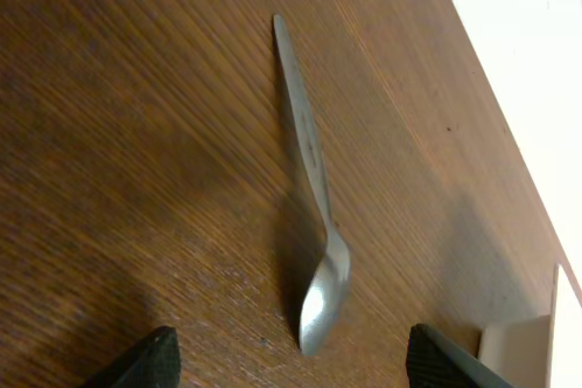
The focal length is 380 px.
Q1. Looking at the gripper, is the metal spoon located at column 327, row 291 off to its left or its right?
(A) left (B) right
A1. (B)

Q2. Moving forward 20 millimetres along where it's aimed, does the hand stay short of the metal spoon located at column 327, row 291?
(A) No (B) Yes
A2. (B)

